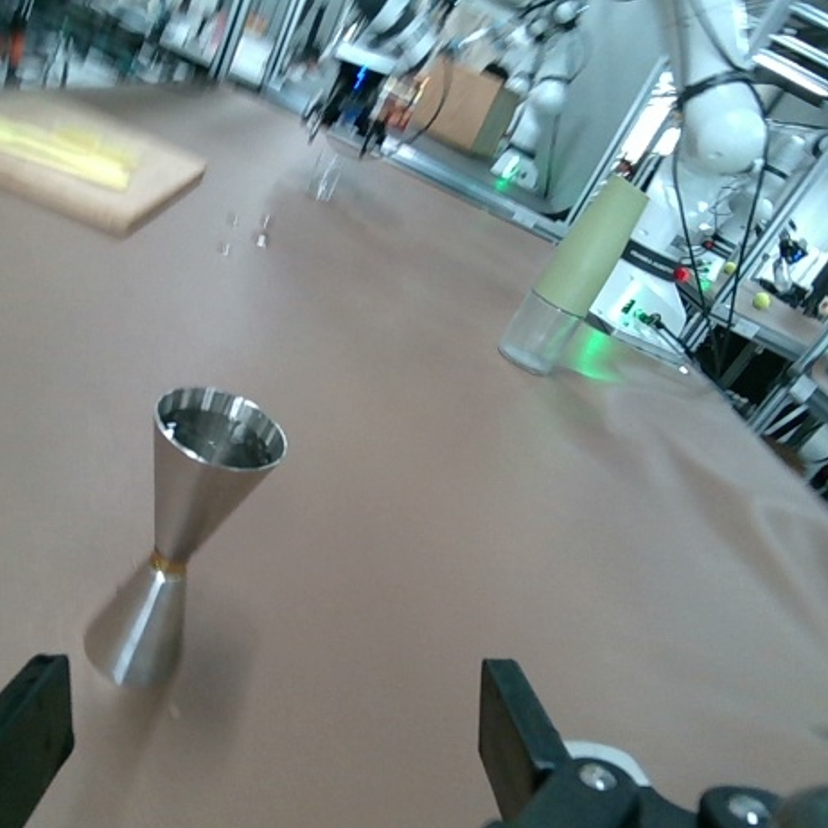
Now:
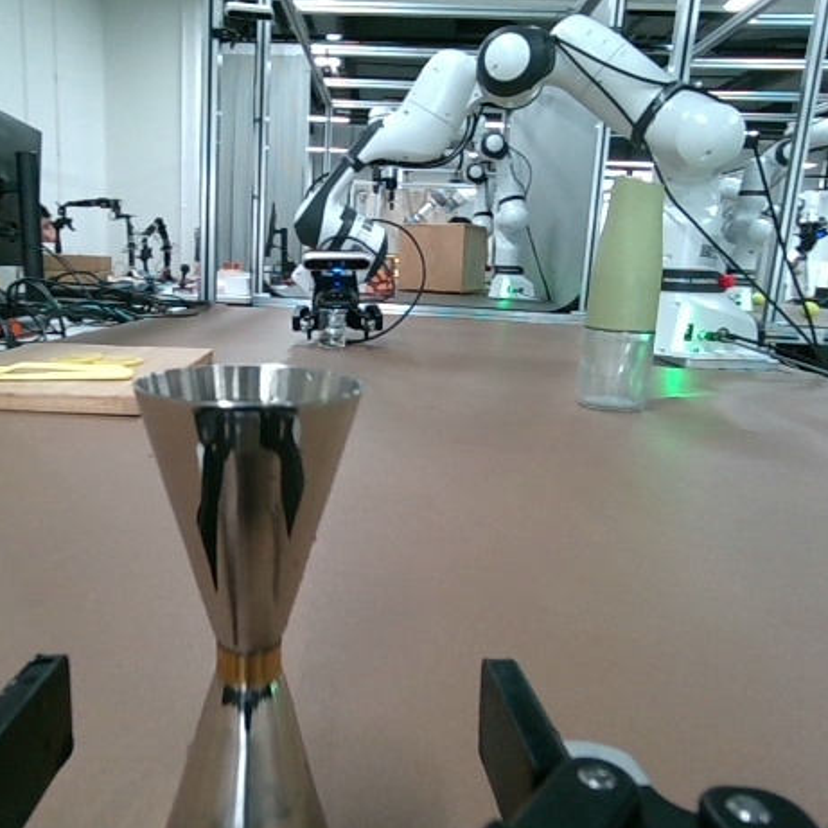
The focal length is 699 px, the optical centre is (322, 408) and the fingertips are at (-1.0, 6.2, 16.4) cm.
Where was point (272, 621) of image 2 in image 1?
[188, 547]
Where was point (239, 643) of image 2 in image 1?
[167, 553]
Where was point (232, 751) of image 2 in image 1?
[147, 601]
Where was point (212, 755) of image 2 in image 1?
[132, 598]
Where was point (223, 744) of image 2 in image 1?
[140, 594]
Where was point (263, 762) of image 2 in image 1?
[160, 615]
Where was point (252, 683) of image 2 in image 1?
[167, 574]
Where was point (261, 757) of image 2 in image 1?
[160, 611]
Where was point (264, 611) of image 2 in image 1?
[187, 543]
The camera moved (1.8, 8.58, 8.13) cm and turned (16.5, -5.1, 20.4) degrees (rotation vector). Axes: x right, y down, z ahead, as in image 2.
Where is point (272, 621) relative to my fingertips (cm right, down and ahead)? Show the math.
Same point in image 1: (188, 547)
Lens distortion: small
With the camera's turn undone = (188, 547) rotated by (-16.5, 5.1, -20.4) degrees = (340, 801)
Parallax in y = 801 - 621 = 180 px
Pixels from centre = 801 - 408 = 393 px
Depth = (focal length * move down - pixels from centre * move ahead) / parallax = (699 * 8.58 - 393 * 8.13) / 180 = (5997.42 - 3195.09) / 180 = 2802.33 / 180 = 15.6 cm
Right of the camera = (x - centre x) * depth / focal length = (272 - 322) * 15.6 / 699 = -1.1 cm
Down from the camera = (y - centre y) * depth / focal length = (621 - 408) * 15.6 / 699 = 4.8 cm
Offset = (right, down, depth) - fingertips = (-1.1, 4.8, 15.6) - (-1.0, 6.2, 16.4) = (-0.1, -1.4, -0.8) cm
Between the fingers? maybe
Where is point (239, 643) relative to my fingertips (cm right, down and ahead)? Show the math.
Same point in image 1: (167, 553)
Lens distortion: small
With the camera's turn undone = (167, 553) rotated by (-16.5, 5.1, -20.4) degrees = (320, 816)
Parallax in y = 816 - 643 = 173 px
Pixels from centre = 816 - 408 = 408 px
Depth = (focal length * move down - pixels from centre * move ahead) / parallax = (699 * 8.58 - 408 * 8.13) / 173 = (5997.42 - 3317.04) / 173 = 2680.38 / 173 = 15.5 cm
Right of the camera = (x - centre x) * depth / focal length = (239 - 322) * 15.5 / 699 = -1.8 cm
Down from the camera = (y - centre y) * depth / focal length = (643 - 408) * 15.5 / 699 = 5.2 cm
Offset = (right, down, depth) - fingertips = (-1.8, 5.2, 15.5) - (-1.0, 6.2, 16.4) = (-0.8, -1.0, -0.9) cm
Between the fingers? maybe
